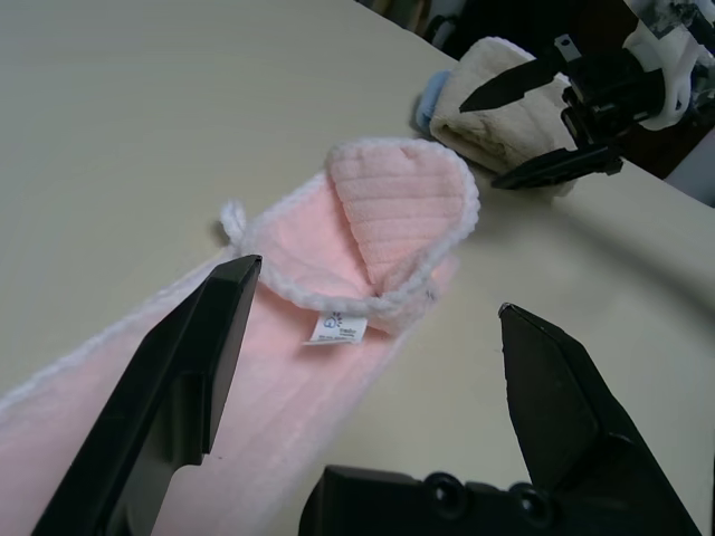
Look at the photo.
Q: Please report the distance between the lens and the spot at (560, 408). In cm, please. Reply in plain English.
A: Roughly 9.3 centimeters.
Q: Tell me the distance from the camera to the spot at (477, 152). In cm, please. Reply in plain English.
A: Estimated at 41.6 centimeters.
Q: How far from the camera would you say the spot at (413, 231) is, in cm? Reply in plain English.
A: Close to 27.2 centimeters.
